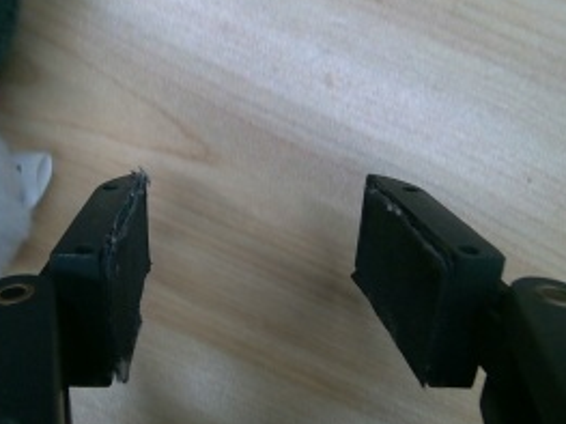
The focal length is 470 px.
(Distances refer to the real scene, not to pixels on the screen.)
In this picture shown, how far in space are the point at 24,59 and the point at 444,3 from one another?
10.9 cm

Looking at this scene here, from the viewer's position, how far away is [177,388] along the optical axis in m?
0.11

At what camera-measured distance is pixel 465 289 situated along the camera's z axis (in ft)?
0.24

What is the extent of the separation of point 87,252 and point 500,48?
0.12m

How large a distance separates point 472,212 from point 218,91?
0.07 meters

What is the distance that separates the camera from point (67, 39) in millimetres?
111

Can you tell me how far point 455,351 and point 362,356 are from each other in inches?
1.68

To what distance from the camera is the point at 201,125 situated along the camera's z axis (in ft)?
0.38

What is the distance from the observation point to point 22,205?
99mm

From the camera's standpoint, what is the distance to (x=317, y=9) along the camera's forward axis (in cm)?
12.1

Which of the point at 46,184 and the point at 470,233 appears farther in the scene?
the point at 46,184

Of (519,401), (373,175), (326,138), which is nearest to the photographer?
(519,401)

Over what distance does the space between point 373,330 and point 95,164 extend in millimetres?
79

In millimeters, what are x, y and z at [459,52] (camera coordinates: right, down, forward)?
(45, -41, 126)

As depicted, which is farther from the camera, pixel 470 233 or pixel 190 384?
pixel 190 384

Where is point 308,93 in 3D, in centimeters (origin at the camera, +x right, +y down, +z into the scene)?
(0.6, -3.0, 12.0)

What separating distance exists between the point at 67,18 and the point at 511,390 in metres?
0.12

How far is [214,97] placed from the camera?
0.12m

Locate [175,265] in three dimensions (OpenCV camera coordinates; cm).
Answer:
(-2.7, 1.3, 11.3)

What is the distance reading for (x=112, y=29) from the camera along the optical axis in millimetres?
113

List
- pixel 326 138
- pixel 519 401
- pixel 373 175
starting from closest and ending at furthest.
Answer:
pixel 519 401 < pixel 373 175 < pixel 326 138

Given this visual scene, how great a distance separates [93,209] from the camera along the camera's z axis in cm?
7.6
